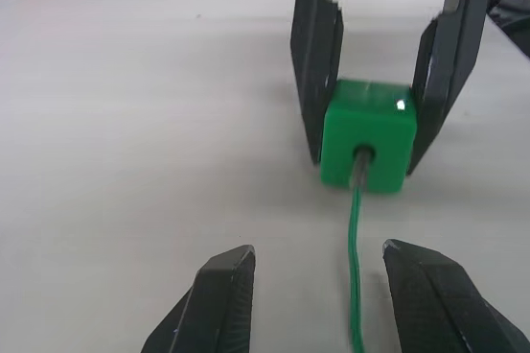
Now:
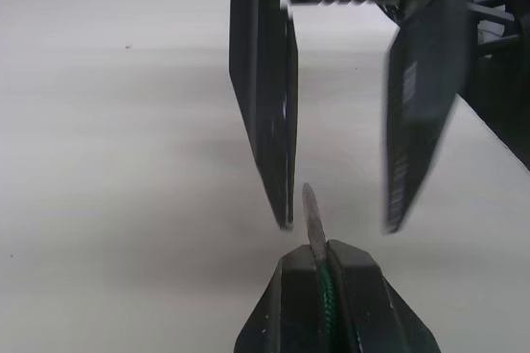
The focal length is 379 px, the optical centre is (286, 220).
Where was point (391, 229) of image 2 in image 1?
moved
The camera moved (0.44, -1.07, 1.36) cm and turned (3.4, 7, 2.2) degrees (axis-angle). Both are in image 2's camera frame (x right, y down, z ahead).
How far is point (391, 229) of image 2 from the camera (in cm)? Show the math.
In image 1: it moved, so can't triangulate
Depth: about 10.2 cm
